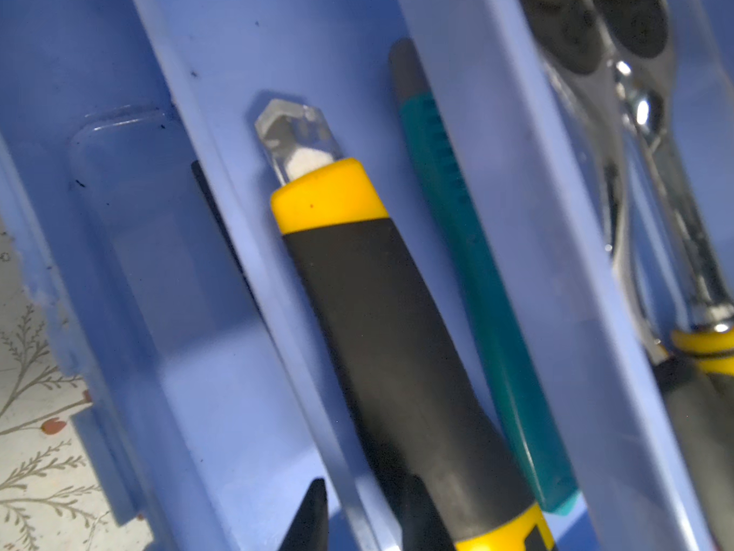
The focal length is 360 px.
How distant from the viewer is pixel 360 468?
0.294 feet

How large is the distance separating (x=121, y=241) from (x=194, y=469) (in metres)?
0.10

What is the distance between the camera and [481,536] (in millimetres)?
90

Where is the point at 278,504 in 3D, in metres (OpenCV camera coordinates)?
(-0.045, 0.107, 0.177)

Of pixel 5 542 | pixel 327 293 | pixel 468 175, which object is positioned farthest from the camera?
pixel 5 542

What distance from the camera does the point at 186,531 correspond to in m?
0.11

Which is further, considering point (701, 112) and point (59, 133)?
point (59, 133)

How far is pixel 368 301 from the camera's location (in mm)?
95

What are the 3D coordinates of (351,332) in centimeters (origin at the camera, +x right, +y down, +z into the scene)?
(-0.4, 1.4, 9.4)

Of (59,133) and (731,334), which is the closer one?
(731,334)

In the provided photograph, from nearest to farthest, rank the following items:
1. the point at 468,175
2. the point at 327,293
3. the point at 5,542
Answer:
1. the point at 468,175
2. the point at 327,293
3. the point at 5,542

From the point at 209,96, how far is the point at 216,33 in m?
0.02

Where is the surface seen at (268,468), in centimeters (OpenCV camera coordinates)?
(-4.9, 9.0, 17.8)

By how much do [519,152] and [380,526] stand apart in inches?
3.22

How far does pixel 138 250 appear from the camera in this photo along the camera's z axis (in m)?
0.17

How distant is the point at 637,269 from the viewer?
0.09 meters

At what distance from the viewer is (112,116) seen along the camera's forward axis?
0.565 ft

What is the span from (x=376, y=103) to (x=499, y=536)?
12.0 cm

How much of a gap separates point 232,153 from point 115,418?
0.08 metres

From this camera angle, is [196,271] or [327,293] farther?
[196,271]

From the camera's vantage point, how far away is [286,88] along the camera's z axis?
108 millimetres

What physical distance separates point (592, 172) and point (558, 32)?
0.03 meters

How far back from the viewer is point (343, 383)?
0.09 meters
